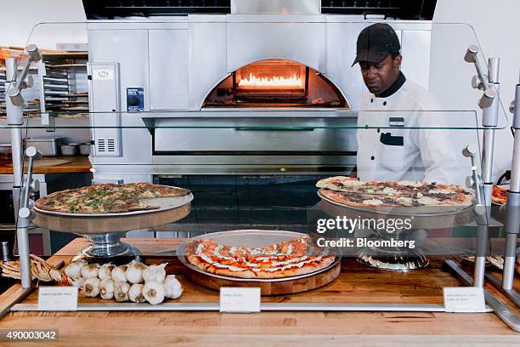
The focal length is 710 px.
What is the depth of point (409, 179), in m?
1.965
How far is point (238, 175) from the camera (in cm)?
195.3
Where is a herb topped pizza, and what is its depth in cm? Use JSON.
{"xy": [392, 193], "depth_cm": 194.0}
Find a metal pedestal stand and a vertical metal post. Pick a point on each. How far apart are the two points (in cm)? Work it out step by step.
Metal pedestal stand: pixel (108, 249), depth ≈ 207.9 cm
Vertical metal post: pixel (17, 172), depth ≈ 192.3 cm
Difference in the image plane ≈ 30.8 cm
Depth difference = 207.9 - 192.3 = 15.6 cm
Total distance = sqrt(difference in the image plane^2 + depth difference^2) = sqrt(30.8^2 + 15.6^2) = 34.5 cm
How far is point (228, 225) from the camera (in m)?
1.977
